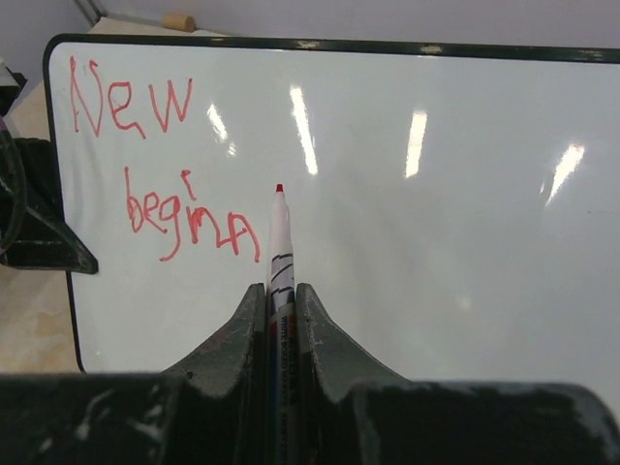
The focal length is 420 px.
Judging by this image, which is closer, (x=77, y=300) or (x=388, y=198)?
(x=388, y=198)

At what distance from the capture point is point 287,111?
0.226 metres

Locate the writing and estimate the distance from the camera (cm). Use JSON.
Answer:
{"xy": [176, 208], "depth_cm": 27.5}

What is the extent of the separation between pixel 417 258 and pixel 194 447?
0.197m

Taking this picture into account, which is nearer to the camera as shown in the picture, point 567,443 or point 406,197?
point 567,443

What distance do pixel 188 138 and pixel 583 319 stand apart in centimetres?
23.3

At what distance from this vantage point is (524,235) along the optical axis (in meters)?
0.197

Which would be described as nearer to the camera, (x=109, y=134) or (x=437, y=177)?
(x=437, y=177)

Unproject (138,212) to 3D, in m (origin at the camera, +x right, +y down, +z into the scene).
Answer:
(-0.121, -0.014, 0.291)

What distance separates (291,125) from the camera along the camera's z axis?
0.227 m

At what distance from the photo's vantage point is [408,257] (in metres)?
0.221

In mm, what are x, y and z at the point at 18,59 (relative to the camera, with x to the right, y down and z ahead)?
(-486, -289, 677)

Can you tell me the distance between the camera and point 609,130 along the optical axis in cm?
17.4

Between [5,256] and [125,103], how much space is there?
174 mm

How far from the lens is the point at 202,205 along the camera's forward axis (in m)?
0.267

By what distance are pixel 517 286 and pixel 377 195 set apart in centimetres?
8.1

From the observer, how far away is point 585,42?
0.436 meters

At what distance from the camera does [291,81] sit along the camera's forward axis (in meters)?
0.220

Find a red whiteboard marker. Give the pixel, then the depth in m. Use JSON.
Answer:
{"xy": [281, 252], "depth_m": 0.145}
